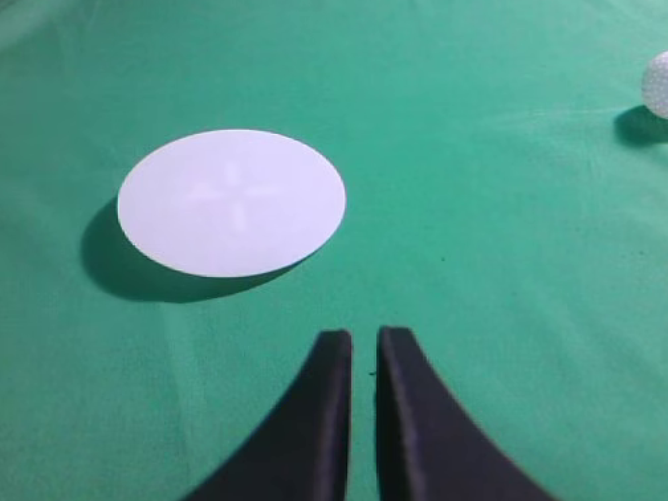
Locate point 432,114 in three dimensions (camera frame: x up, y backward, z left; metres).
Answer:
(0.085, -0.401, -0.062)

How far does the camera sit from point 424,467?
0.08m

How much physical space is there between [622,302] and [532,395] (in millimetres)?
64

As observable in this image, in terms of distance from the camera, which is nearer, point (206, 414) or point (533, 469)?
point (533, 469)

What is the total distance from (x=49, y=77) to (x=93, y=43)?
0.06 meters

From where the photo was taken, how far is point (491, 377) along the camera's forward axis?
260 millimetres

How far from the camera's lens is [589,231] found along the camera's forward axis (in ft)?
1.03

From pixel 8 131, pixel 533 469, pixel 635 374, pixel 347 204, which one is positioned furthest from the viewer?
pixel 8 131

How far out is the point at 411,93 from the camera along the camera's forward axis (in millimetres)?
423

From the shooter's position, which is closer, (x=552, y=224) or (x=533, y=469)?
(x=533, y=469)

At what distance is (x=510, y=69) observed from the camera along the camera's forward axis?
43.1cm

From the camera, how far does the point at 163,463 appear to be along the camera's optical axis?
0.25 meters

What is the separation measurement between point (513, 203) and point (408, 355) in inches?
9.63

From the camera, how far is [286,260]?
0.31 meters

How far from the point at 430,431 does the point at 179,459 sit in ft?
0.61

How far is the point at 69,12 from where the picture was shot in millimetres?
575

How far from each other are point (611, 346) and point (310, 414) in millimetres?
211

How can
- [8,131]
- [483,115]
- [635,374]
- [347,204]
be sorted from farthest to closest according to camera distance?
[8,131] > [483,115] > [347,204] > [635,374]

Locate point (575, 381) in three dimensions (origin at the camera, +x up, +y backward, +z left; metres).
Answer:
(-0.050, -0.254, -0.094)

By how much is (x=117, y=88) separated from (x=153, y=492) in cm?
31.4

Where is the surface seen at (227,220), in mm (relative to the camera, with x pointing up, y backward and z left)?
(15, -335, 55)

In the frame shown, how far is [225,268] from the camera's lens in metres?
0.31
